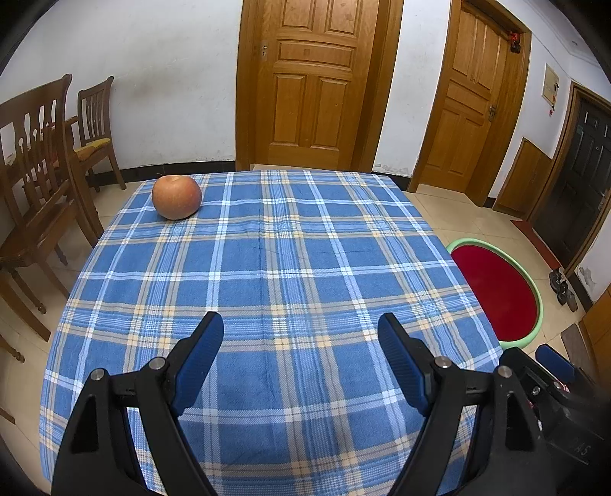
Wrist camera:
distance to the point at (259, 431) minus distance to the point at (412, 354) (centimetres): 6.4
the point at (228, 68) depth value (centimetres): 105.2
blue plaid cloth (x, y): (266, 267)
